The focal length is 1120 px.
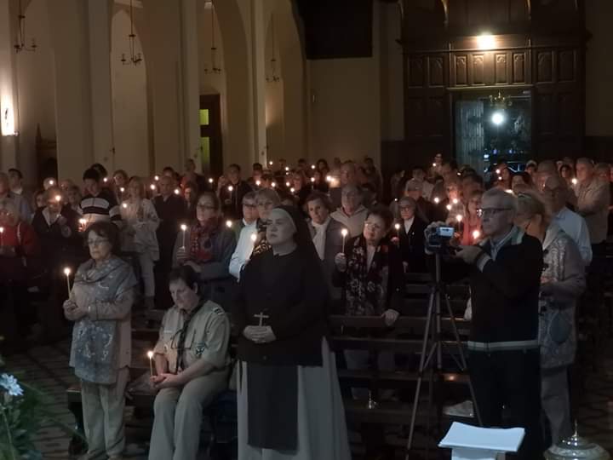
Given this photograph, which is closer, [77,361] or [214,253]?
[77,361]

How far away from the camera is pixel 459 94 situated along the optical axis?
27.1 meters

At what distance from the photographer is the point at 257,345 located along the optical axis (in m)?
6.78

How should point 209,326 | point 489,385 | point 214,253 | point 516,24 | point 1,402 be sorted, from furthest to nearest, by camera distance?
point 516,24
point 214,253
point 209,326
point 489,385
point 1,402

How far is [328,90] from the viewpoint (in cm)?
2791

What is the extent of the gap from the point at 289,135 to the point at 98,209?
1540 cm

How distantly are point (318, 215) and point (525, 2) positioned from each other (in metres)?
18.2

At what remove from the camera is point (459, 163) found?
2764cm

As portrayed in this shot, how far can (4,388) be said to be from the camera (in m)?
3.49

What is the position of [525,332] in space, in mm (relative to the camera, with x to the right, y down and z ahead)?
(1221, 571, 6238)

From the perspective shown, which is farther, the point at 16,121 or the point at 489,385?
the point at 16,121

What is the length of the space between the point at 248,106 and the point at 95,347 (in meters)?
15.2

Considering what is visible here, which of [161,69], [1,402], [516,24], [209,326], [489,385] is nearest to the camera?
[1,402]

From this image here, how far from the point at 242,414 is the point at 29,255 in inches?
225

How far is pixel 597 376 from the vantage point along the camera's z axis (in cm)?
1066

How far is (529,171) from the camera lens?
17.3 meters

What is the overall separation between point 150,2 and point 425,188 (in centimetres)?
646

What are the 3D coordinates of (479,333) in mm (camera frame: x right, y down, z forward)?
(971, 580, 6281)

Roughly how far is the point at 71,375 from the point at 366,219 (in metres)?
3.82

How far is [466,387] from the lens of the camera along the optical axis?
7637mm

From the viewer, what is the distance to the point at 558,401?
7.53 metres

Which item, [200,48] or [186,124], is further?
[200,48]

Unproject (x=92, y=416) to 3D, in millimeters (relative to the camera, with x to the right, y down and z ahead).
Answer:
(-1530, 1336, 8008)
